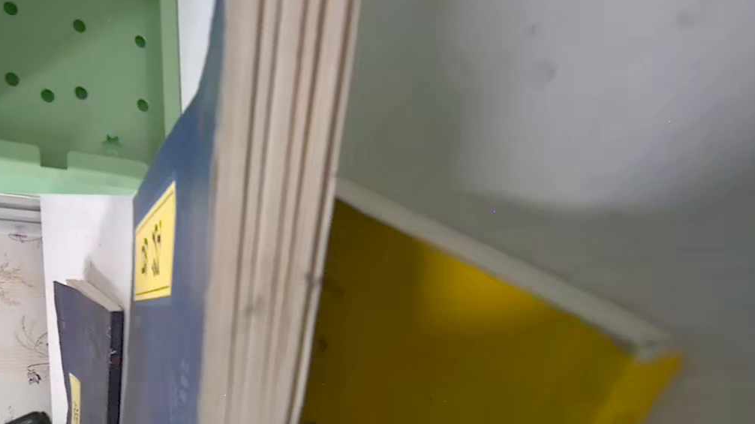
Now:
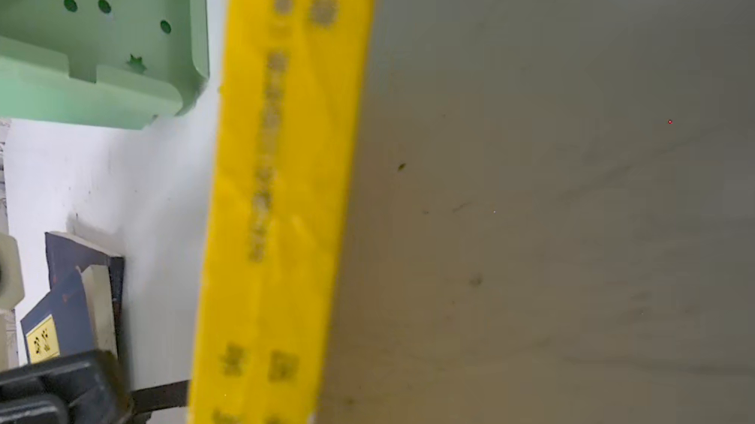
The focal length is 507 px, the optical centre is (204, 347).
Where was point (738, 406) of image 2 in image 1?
out of view
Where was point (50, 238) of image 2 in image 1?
[61, 289]
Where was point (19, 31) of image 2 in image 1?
out of view
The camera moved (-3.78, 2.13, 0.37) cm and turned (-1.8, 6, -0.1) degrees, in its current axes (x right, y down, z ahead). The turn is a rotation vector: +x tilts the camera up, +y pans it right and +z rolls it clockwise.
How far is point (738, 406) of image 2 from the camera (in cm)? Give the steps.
Same point in image 1: out of view, so can't triangulate
Estimated depth ~ 8.7 cm
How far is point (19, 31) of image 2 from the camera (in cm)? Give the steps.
Same point in image 1: out of view, so can't triangulate
Estimated depth ~ 19.9 cm
